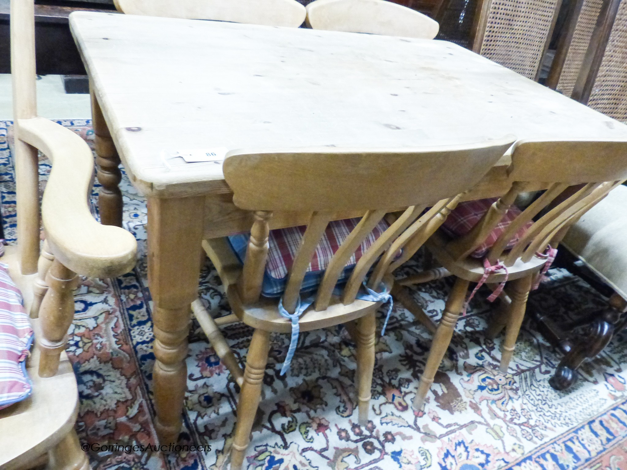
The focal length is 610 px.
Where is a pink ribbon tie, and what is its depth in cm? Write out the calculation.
Location: (485, 277)
Opposite edges: (464, 315), (502, 262)
Size in the image = sqrt((502 - 464)**2 + (315 - 262)**2) = 65 px
Physical size ~ 14.9 cm
Depth = focal length * physical size / size in the image = 610 * 14.9 / 65 = 139.8 cm
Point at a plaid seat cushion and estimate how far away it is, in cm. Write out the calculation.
Location: (291, 246)
Opposite edges: (241, 261), (386, 229)
Size in the image = sqrt((386 - 241)**2 + (261 - 229)**2) = 148 px
Physical size ~ 29.6 cm
Depth = focal length * physical size / size in the image = 610 * 29.6 / 148 = 122.0 cm
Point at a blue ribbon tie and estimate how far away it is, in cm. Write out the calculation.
Location: (294, 328)
Opposite edges: (284, 374), (299, 296)
Size in the image = sqrt((299 - 284)**2 + (374 - 296)**2) = 79 px
Physical size ~ 15.5 cm
Depth = focal length * physical size / size in the image = 610 * 15.5 / 79 = 119.7 cm
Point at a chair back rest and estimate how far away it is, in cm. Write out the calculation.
Location: (351, 192)
Opposite edges: (251, 230), (512, 142)
Size in the image = sqrt((512 - 251)**2 + (230 - 142)**2) = 275 px
Physical size ~ 43.0 cm
Depth = focal length * physical size / size in the image = 610 * 43.0 / 275 = 95.4 cm
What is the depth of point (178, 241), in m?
1.01
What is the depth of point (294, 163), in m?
0.88
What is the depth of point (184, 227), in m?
1.00
